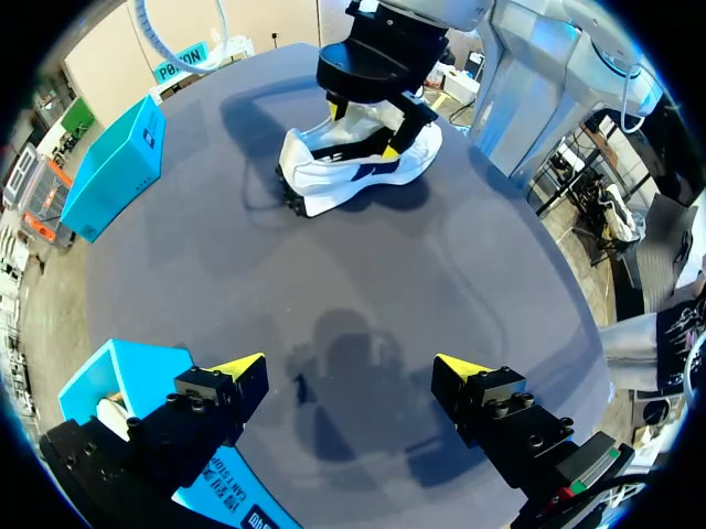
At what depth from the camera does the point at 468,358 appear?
0.873 ft

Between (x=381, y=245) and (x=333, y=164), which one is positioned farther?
(x=381, y=245)

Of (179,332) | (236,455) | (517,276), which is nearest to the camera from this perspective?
(236,455)

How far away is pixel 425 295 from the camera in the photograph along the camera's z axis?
0.295 meters

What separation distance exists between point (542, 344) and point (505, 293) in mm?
115

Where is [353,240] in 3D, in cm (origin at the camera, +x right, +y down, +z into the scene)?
(0.3, -4.0, 32.0)

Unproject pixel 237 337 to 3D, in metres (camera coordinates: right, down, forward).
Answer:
(-0.149, 0.089, 0.273)

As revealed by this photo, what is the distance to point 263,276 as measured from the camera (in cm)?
30.1

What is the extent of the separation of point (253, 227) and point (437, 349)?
0.312 meters

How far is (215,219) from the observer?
13.06 inches

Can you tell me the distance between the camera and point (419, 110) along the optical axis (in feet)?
0.615

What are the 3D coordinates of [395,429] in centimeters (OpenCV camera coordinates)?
(5.5, 19.8, 23.7)

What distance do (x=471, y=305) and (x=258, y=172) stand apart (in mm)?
405

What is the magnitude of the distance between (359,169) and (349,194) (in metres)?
0.048

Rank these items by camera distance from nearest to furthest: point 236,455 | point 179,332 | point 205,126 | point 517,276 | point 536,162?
1. point 236,455
2. point 179,332
3. point 517,276
4. point 205,126
5. point 536,162

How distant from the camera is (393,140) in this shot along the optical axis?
242 mm

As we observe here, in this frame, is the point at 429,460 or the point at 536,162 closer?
the point at 429,460

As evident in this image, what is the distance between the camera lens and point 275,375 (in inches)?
10.18

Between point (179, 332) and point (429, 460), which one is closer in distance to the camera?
point (429, 460)

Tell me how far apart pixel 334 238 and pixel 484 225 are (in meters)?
0.244

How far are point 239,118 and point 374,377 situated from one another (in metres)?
0.605

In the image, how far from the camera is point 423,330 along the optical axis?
0.919 ft

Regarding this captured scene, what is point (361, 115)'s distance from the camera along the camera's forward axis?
0.283m
